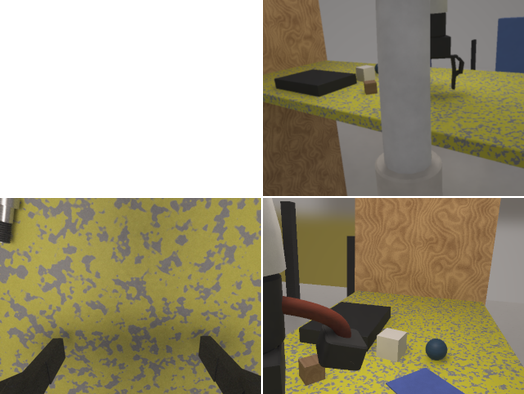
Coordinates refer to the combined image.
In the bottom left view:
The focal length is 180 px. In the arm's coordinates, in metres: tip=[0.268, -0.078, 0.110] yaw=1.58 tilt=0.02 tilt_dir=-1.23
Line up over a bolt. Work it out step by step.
Bolt: pixel (7, 217)
Spot straight below the gripper: (131, 335)
Error right in the picture ≈ -0.071 m
Error up in the picture ≈ 0.083 m
Picture right, in the arm's axes = (cos(yaw), sin(yaw)) = (cos(1.58), sin(1.58)) = (-0.009, 1.000)
Picture up, in the arm's axes = (-sin(yaw), cos(yaw)) = (-1.000, -0.009)
Move = error right × picture right + error up × picture up = -0.071 × (-0.009, 1.000) + 0.083 × (-1.000, -0.009) = (-0.082, -0.072) m
New position = tip + move = (0.268, -0.078) + (-0.082, -0.072) = (0.186, -0.150) m
Distance to move = √((-0.082)² + (-0.072)²) = 0.109 m
Already lined up (within 0.02 m)? 0.109 ≥ 0.02, so no
